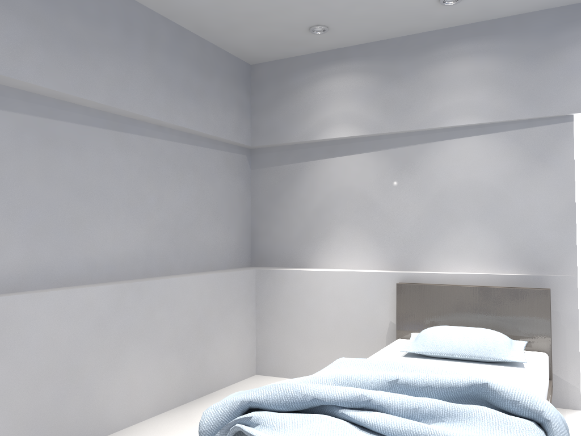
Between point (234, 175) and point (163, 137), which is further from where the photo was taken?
point (234, 175)

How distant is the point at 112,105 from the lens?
3128 mm

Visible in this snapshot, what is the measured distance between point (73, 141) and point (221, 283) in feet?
5.06

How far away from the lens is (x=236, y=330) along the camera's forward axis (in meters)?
4.10

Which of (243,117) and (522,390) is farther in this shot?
(243,117)

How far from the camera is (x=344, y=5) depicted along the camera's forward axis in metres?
3.43

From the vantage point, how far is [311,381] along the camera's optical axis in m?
2.34

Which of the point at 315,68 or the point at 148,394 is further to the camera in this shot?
the point at 315,68

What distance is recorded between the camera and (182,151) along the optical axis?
3888mm

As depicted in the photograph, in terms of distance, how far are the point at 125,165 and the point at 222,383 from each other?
5.98 feet

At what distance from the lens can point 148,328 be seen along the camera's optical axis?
130 inches

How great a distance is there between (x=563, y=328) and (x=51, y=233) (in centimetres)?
334

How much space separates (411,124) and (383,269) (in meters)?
1.17

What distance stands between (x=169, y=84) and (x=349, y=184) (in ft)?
5.39

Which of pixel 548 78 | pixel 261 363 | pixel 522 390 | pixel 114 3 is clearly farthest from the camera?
pixel 261 363

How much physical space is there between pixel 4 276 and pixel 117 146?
1.10 metres

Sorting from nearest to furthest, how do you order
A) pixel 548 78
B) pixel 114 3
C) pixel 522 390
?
pixel 522 390, pixel 114 3, pixel 548 78

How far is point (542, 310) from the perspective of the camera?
3.30 metres

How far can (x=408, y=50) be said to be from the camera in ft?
12.9

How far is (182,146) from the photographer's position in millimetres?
3890

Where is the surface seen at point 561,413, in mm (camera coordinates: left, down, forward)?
(-1800, 1292, 3335)

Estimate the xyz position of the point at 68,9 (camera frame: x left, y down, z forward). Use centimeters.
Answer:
(126, -118, 286)

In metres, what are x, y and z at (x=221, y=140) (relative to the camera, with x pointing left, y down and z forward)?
(0.59, -0.66, 4.28)
